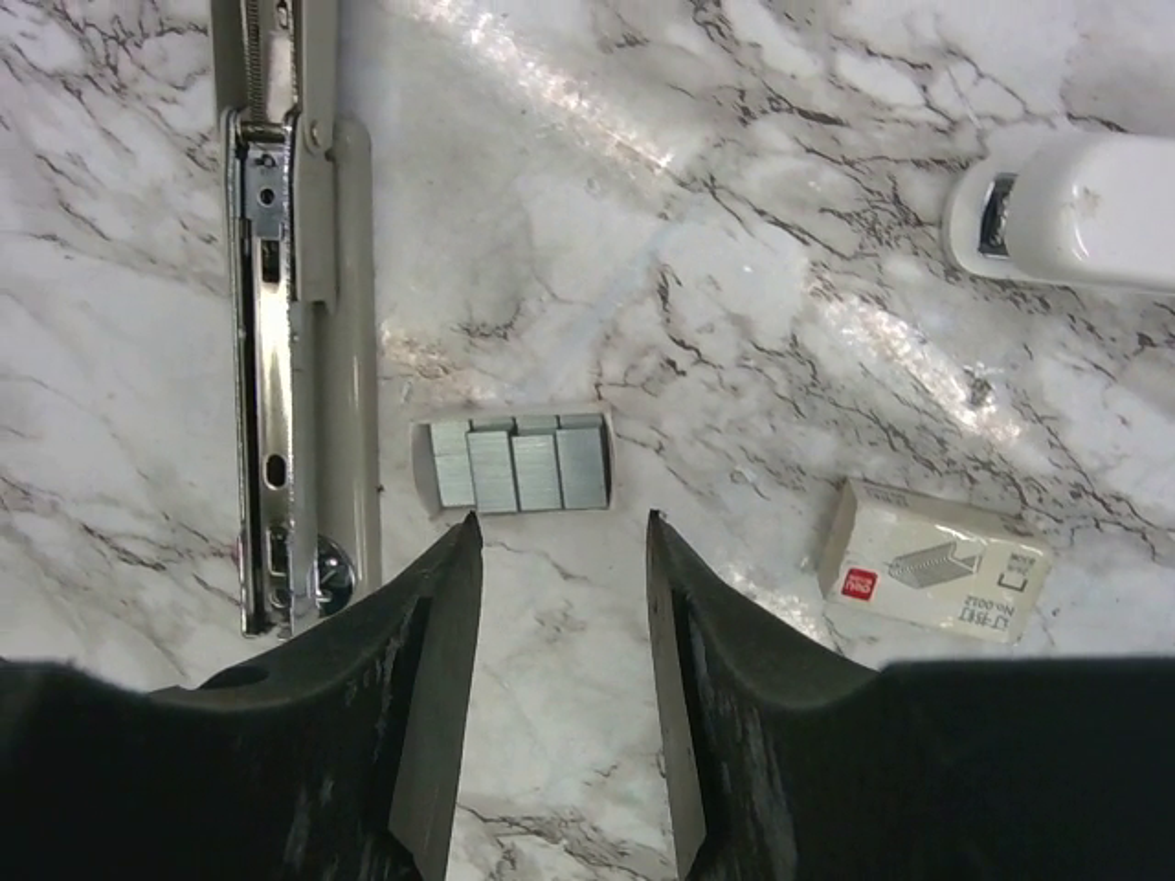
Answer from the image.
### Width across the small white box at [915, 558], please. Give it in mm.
34 millimetres

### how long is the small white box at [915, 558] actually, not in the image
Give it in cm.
5.6 centimetres

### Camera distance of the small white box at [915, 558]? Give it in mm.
195 millimetres

